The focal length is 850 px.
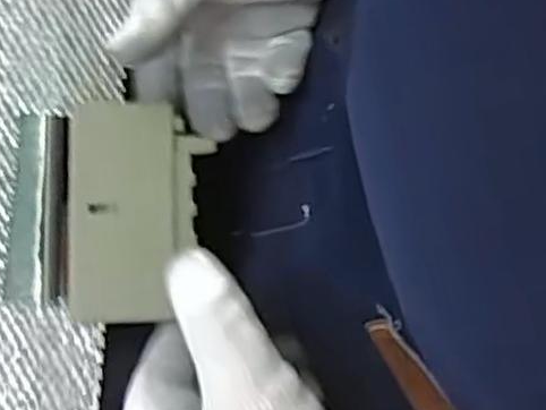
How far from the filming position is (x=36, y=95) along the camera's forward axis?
1.099ft

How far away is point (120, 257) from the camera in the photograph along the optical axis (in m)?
0.327

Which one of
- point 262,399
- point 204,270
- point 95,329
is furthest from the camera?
point 95,329

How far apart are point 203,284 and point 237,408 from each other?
4.3 cm

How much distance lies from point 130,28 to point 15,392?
0.471ft

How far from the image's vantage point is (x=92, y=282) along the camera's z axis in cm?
32.6

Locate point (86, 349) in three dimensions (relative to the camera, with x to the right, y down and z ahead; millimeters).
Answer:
(-71, 55, 324)

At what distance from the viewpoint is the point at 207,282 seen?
0.894 feet

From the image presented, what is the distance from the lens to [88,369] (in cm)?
32.3

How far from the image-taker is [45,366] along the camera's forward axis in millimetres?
322

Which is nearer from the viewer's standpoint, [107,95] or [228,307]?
[228,307]

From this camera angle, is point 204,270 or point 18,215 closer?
point 204,270

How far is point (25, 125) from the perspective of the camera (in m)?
0.333

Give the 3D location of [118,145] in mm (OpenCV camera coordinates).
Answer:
(-62, -24, 334)

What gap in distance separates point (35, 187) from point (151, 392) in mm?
99

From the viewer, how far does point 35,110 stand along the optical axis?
33.4 cm

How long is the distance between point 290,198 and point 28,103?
0.118 m

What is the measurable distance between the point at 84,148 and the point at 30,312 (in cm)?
6.6

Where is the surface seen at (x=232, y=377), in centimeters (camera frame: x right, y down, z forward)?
(-1.2, 5.0, 25.2)

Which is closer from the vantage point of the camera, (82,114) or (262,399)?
(262,399)

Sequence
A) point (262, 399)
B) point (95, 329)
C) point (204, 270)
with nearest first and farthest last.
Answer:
point (262, 399) < point (204, 270) < point (95, 329)

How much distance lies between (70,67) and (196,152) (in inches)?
2.45

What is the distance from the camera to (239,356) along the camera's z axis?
0.256 m
